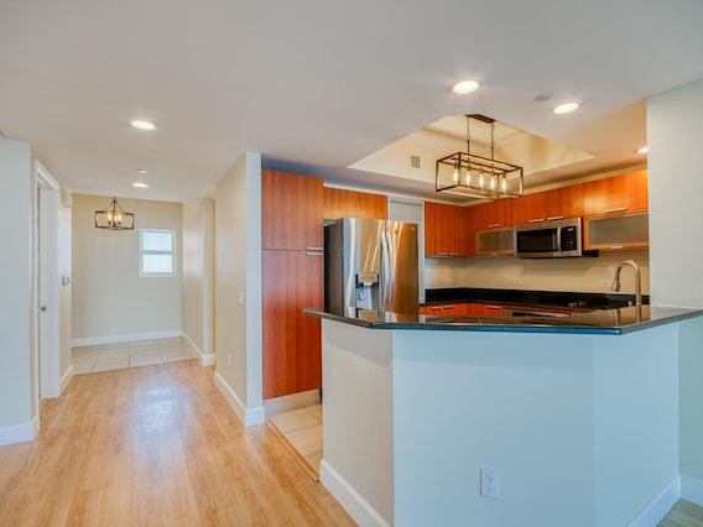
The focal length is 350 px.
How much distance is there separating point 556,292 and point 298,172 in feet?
11.4

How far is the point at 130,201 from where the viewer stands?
21.6 feet

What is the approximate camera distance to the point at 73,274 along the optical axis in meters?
6.07

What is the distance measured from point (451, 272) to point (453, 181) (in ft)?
9.24

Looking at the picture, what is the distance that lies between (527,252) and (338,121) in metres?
2.98

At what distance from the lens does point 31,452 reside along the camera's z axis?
8.87 feet

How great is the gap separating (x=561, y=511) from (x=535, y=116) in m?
2.30

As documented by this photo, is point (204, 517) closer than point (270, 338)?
Yes

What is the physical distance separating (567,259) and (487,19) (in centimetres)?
364

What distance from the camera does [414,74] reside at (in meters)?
1.86

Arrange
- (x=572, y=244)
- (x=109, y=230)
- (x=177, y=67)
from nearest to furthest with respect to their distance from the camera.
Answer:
1. (x=177, y=67)
2. (x=572, y=244)
3. (x=109, y=230)

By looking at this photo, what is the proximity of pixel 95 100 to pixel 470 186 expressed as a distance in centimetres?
268

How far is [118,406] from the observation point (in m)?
3.58

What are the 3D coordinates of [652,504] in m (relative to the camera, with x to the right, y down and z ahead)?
(1.56, 1.25, 1.78)

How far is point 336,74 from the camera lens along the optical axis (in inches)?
73.7

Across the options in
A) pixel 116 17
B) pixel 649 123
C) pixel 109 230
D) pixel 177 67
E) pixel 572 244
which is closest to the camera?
pixel 116 17

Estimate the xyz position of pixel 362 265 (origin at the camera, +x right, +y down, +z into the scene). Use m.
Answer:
(0.11, 0.02, 3.53)

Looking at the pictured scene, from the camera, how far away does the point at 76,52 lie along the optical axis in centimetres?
165

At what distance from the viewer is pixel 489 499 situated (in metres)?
1.53

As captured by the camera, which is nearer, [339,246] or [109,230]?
[339,246]

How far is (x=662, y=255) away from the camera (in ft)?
6.87

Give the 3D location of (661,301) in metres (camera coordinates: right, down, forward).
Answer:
(1.89, 0.23, 2.09)

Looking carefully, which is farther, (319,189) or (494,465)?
(319,189)
